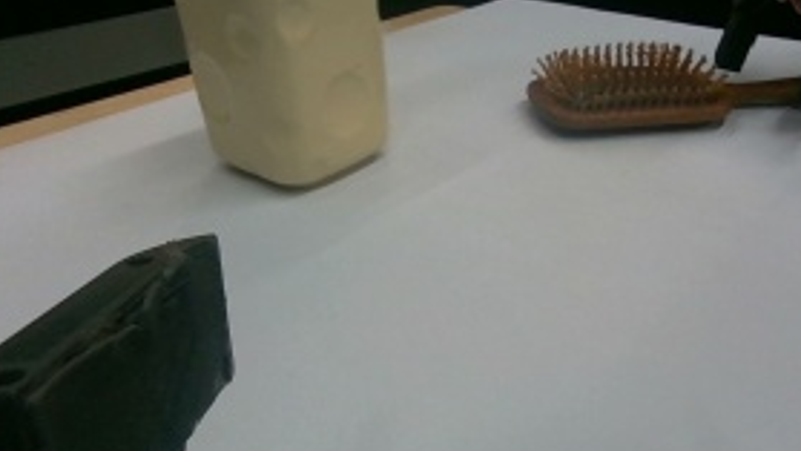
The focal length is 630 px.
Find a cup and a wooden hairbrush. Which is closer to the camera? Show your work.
Cup: at (277, 1), depth ~ 27.7 cm
Wooden hairbrush: at (621, 87), depth ~ 40.3 cm
Depths: 27.7 < 40.3
Answer: cup
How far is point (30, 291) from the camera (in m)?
0.260
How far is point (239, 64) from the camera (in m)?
0.298
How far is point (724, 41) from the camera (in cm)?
44.9
